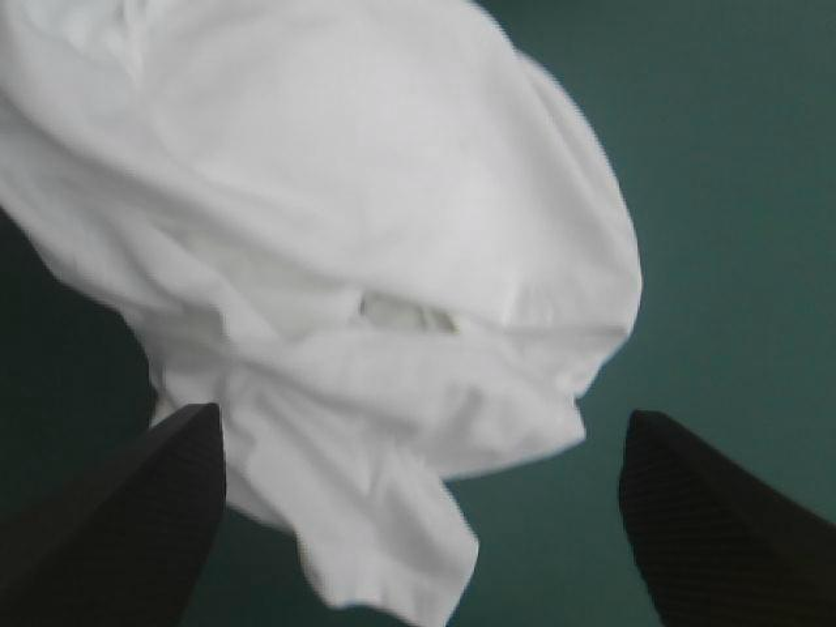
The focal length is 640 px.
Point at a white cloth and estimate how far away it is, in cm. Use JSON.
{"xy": [468, 288], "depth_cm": 29.2}
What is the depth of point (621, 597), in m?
0.299
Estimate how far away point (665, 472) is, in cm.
10.3
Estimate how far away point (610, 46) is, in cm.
30.8
